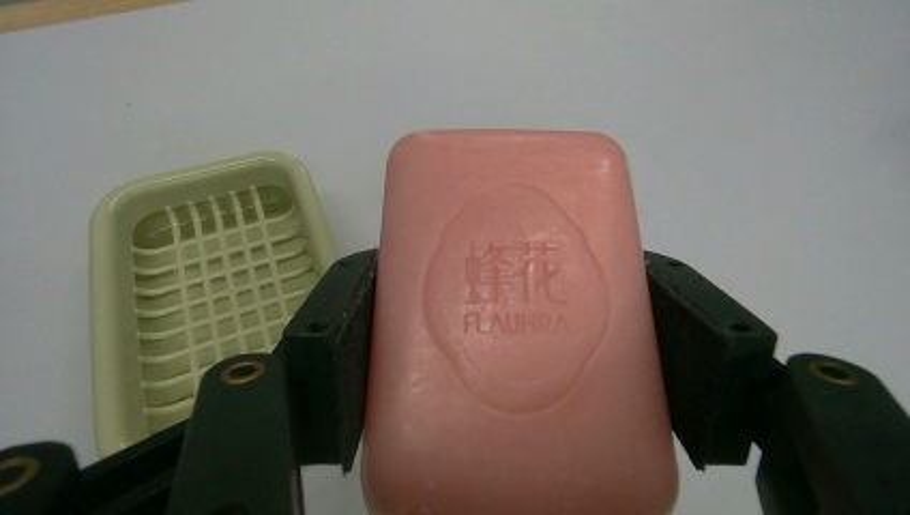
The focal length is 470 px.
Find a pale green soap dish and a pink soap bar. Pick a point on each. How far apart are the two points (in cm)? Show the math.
Pale green soap dish: at (213, 247), depth ≈ 19.6 cm
Pink soap bar: at (520, 421), depth ≈ 6.9 cm
Offset across the image ≈ 11.5 cm
Depth offset = 19.6 - 6.9 = 12.7 cm
Distance = sqrt(offset across the image^2 + depth offset^2) = sqrt(11.5^2 + 12.7^2) = 17.1 cm
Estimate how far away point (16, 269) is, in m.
0.200
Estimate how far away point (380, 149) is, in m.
0.253
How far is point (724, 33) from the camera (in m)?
0.339
